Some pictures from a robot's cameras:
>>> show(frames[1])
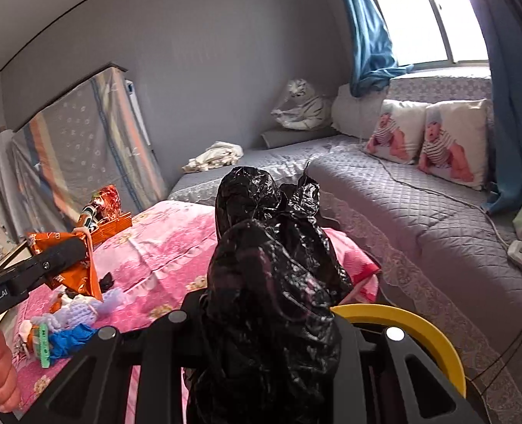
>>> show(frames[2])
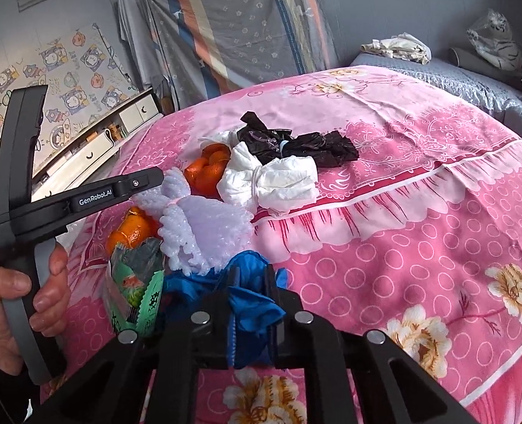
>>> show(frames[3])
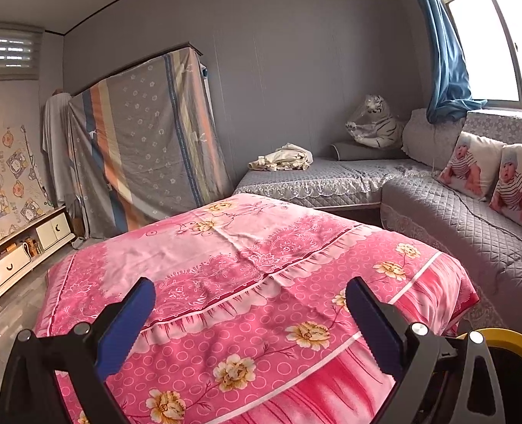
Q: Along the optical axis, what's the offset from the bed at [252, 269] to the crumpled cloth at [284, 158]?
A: 1.424 m
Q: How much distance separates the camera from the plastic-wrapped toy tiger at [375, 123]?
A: 1.893 m
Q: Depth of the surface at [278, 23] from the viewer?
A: 1.818 m
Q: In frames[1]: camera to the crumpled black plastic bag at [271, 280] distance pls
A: 0.076 m
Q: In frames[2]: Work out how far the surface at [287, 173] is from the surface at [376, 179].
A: 0.090 m
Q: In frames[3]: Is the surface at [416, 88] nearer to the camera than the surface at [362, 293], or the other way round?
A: the surface at [362, 293]
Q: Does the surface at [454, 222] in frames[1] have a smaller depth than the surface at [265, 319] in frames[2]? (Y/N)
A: N
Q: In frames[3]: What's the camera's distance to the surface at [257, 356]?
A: 0.220 m
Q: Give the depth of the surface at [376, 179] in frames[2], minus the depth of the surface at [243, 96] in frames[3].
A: -1.917 m
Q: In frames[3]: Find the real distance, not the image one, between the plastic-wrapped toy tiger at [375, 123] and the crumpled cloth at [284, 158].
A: 0.955 m
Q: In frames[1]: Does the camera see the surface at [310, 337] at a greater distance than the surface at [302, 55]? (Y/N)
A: N
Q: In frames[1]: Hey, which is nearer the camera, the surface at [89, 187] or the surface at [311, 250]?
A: the surface at [311, 250]
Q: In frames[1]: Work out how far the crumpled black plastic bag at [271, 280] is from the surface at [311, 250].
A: 0.034 m
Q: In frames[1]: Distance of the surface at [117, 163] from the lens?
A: 1.714 m
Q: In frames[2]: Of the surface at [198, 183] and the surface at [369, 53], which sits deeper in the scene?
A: the surface at [369, 53]
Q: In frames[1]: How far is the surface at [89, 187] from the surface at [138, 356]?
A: 2.267 m
